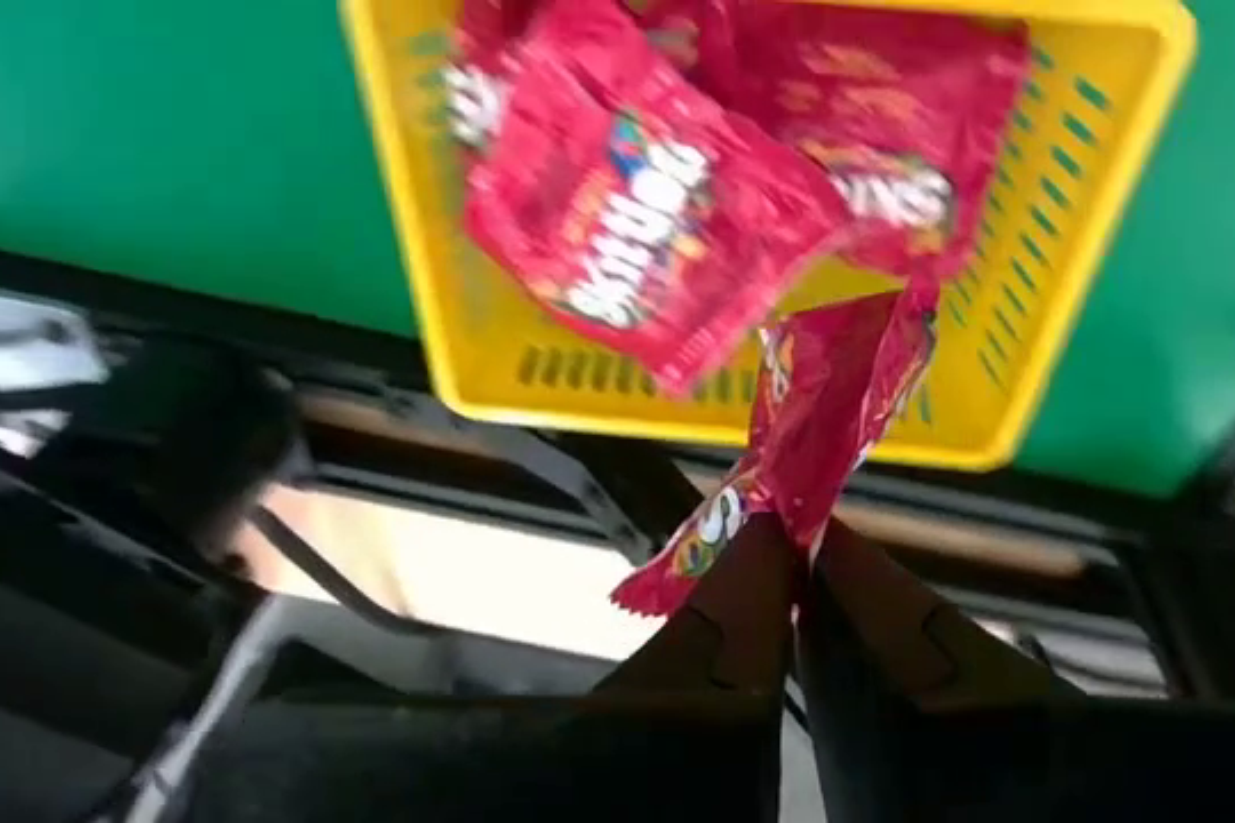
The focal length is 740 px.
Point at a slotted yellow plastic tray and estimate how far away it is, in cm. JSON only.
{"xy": [524, 376], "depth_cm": 20.9}
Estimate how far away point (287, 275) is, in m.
0.249
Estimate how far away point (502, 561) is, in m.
0.332
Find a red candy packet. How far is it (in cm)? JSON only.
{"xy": [655, 218], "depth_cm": 16.4}
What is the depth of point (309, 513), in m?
0.317
